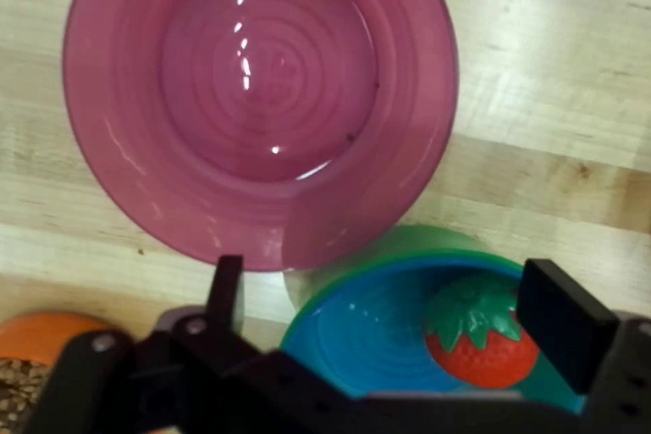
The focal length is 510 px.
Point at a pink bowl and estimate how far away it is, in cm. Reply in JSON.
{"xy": [260, 83], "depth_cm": 19.6}
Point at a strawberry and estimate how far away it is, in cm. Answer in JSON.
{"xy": [481, 346], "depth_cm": 18.2}
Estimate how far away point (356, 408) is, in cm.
8.2
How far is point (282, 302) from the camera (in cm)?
24.2
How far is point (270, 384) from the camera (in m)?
0.09
